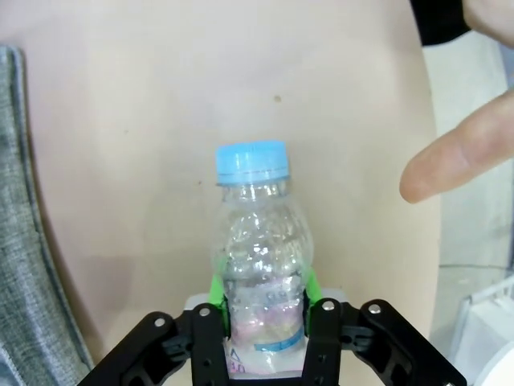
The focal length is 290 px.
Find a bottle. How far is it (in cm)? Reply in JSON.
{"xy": [263, 248], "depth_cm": 10.8}
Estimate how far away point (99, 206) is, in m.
0.160
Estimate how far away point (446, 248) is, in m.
1.100
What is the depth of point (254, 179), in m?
0.112
